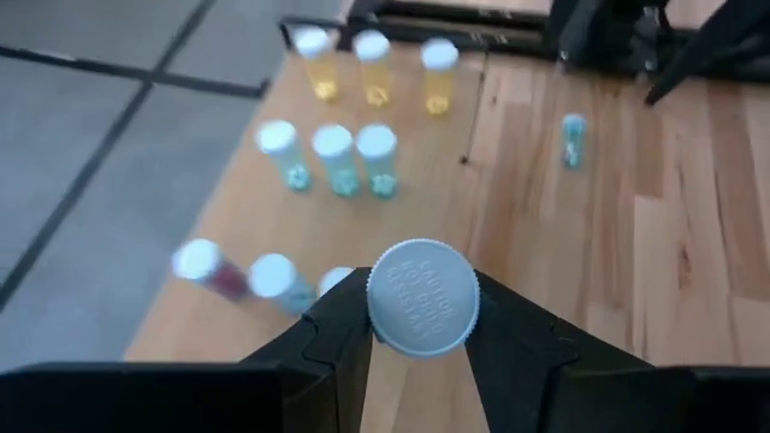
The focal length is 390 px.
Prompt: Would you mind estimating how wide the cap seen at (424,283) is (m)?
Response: Approximately 0.025 metres.

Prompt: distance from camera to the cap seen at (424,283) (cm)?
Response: Approximately 8.9 centimetres.

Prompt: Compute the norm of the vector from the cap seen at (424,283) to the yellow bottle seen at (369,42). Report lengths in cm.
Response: Approximately 26.7 centimetres.

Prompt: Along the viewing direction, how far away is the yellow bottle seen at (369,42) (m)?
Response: Approximately 0.307 metres.

